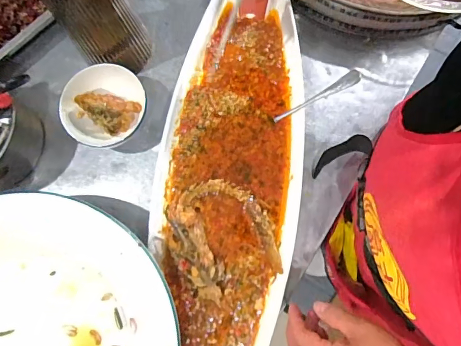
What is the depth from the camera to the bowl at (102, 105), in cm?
59.4
